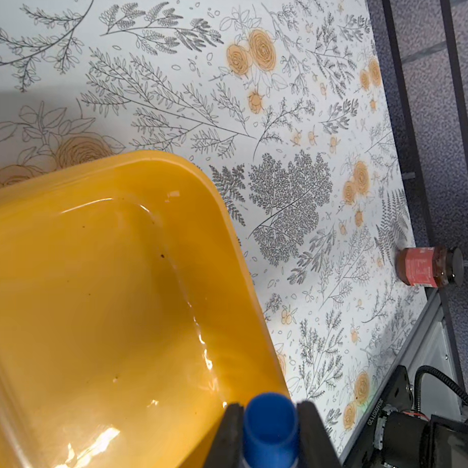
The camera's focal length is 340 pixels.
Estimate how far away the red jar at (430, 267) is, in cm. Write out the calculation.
Real size ≈ 5.6 cm
Edges: (430, 247), (430, 287)
Apparent size = 287 - 247 = 40 px
Depth = focal length * real size / apparent size = 340 * 5.6 / 40 = 47.6 cm
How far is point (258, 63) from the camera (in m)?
0.347
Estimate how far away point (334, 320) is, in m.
0.416
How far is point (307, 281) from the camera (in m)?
0.382
